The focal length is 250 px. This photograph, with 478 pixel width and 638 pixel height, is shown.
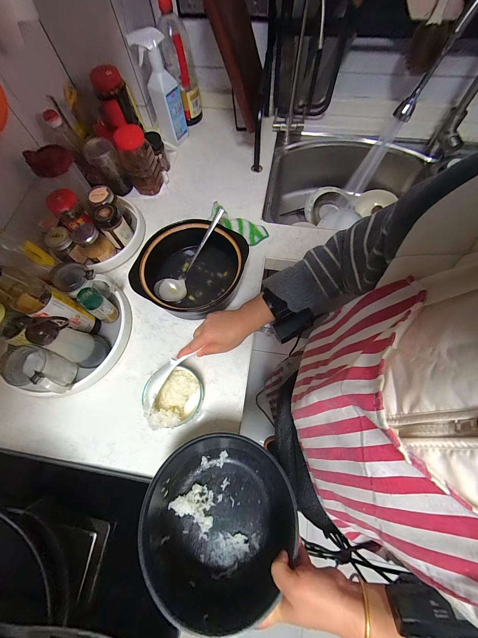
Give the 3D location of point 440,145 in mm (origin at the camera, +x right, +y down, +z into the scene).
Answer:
(589, -507, 739)

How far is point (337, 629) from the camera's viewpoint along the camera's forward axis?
0.851 feet

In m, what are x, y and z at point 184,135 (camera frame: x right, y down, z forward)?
(-0.179, -0.602, 0.832)

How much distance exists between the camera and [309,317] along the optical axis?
0.419 meters

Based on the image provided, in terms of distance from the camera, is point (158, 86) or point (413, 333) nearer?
point (413, 333)

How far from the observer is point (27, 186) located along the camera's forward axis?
2.031ft

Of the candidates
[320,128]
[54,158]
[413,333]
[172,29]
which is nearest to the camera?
[413,333]

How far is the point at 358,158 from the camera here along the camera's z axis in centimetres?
82.7

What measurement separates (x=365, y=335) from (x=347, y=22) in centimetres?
84.0

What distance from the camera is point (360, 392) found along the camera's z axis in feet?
0.611

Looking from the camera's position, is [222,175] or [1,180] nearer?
[1,180]

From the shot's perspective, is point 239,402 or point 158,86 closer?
point 239,402

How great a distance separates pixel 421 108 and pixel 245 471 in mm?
1012

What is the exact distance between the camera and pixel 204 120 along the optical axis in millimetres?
848

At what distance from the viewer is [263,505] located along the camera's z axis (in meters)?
0.423

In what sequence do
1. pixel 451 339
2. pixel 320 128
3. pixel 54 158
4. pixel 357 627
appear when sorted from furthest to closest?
1. pixel 320 128
2. pixel 54 158
3. pixel 357 627
4. pixel 451 339

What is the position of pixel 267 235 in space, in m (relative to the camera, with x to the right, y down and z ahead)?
(0.075, -0.219, 0.663)

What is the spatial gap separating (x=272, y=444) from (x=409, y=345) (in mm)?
1155

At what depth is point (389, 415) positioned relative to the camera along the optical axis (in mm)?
209

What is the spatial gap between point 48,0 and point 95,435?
0.968 m

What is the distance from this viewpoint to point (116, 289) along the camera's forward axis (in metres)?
0.626

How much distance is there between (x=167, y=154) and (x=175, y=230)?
0.357 metres

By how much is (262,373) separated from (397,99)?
3.819ft
